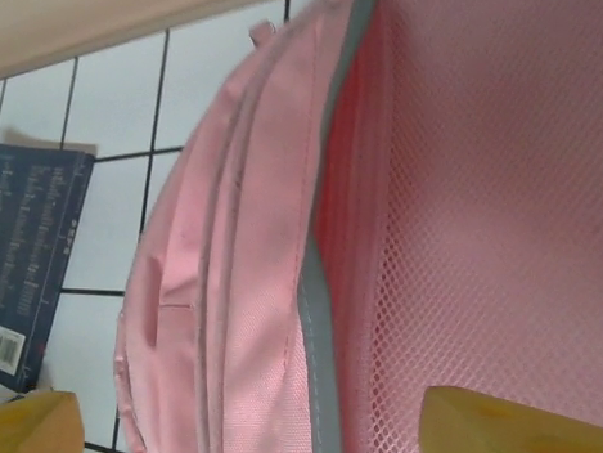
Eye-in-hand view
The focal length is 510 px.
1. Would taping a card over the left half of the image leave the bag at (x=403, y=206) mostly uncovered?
yes
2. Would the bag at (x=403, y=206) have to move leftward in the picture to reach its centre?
yes
